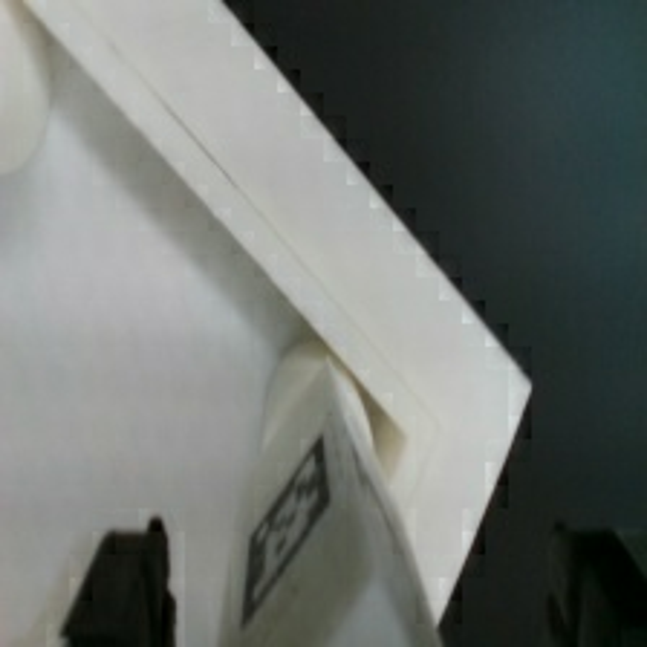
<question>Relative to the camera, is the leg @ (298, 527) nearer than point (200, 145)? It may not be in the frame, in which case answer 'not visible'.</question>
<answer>yes</answer>
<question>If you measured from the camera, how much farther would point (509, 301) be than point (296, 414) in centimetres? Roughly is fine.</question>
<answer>approximately 5 centimeters</answer>
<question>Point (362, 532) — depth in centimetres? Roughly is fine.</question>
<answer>approximately 7 centimeters</answer>
